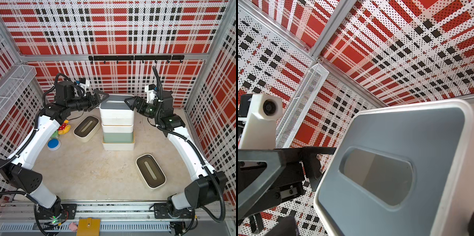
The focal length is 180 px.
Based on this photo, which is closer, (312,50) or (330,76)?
(312,50)

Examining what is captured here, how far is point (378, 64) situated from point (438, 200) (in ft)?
2.037

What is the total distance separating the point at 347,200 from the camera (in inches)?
6.35

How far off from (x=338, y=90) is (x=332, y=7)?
1.174 ft

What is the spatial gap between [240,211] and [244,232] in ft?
2.032

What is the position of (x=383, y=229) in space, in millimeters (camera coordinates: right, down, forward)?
(18, 67, 110)

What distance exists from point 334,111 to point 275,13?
39.0 cm

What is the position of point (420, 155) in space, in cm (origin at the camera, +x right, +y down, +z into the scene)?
(4.3, 2.3, 11.2)

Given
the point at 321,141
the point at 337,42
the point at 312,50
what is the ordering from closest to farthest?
1. the point at 337,42
2. the point at 312,50
3. the point at 321,141

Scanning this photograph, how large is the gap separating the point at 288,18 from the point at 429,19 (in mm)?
481

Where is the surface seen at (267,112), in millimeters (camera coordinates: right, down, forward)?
(-117, -7, 258)

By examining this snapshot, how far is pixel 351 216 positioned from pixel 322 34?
566 mm

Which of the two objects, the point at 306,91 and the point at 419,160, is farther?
the point at 306,91

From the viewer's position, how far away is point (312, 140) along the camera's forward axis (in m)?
0.779

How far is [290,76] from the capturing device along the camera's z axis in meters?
0.756

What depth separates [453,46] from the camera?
46.0cm

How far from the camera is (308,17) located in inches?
24.02

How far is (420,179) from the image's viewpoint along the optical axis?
0.339ft

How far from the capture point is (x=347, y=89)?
858 millimetres

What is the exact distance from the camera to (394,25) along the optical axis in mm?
487

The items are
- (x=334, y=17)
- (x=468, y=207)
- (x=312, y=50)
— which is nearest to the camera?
(x=468, y=207)

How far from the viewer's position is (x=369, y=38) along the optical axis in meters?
0.571
